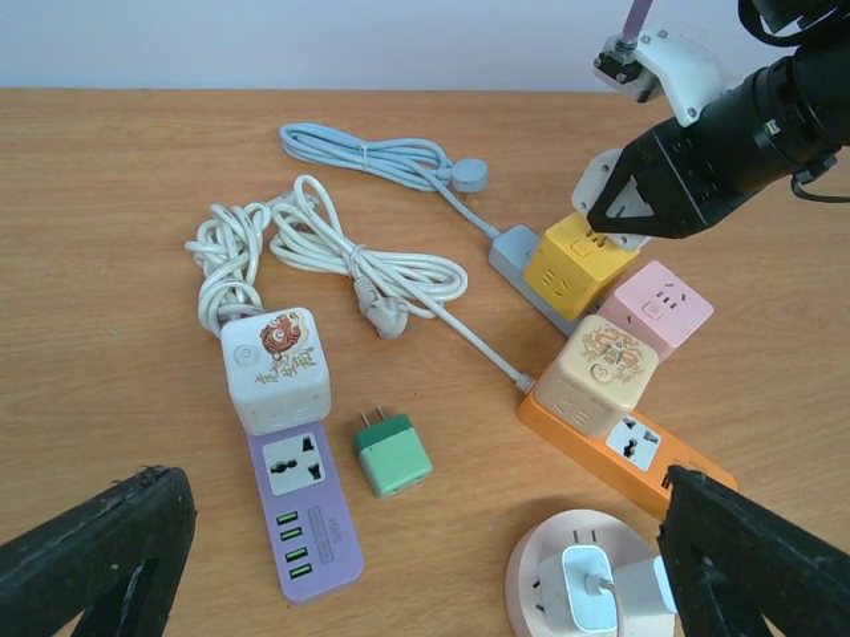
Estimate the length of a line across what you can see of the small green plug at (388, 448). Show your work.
True span: about 4.7 cm
Opposite edges: (376, 423), (407, 486)
Apparent span = sqrt((407 - 376)^2 + (486 - 423)^2) = 70 px
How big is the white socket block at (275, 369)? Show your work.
True span: about 7.3 cm
Opposite edges: (262, 315), (290, 427)
Apparent span = sqrt((290 - 262)^2 + (427 - 315)^2) = 115 px
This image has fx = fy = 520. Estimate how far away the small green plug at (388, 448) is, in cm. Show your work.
Distance = focal length * true span / apparent span = 520 * 4.7 / 70 = 34.9 cm
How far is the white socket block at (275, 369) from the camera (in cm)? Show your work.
Distance = focal length * true span / apparent span = 520 * 7.3 / 115 = 33.0 cm
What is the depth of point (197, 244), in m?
0.41
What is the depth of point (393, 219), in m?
0.50
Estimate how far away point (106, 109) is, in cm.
52.8
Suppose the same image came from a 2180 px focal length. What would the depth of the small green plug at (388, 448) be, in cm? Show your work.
Distance = focal length * true span / apparent span = 2180 * 4.7 / 70 = 146.4 cm
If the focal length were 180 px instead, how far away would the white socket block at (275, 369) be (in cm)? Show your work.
Distance = focal length * true span / apparent span = 180 * 7.3 / 115 = 11.4 cm
